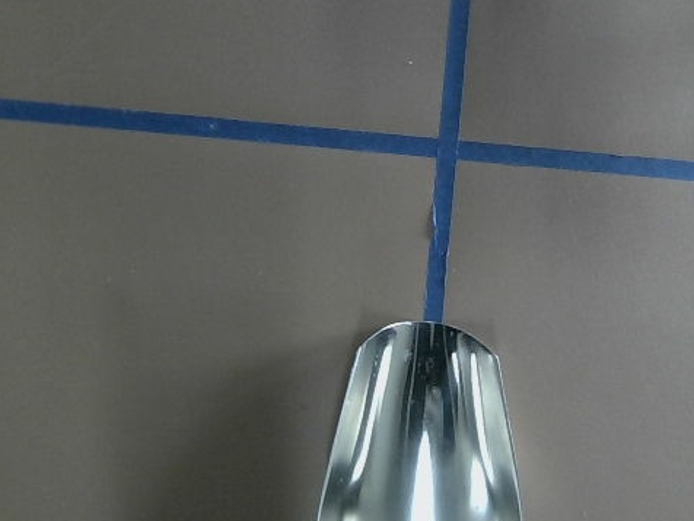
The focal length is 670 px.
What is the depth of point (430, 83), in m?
0.340
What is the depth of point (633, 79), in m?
0.347
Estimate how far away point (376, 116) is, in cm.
33.9
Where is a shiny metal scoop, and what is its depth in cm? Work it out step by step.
Location: (420, 520)
Edges: (324, 484), (516, 484)
Size in the image = 516 - 324 = 192 px
Actual size: about 9.2 cm
Distance from the camera = focal length * actual size / size in the image = 670 * 9.2 / 192 = 32.1 cm
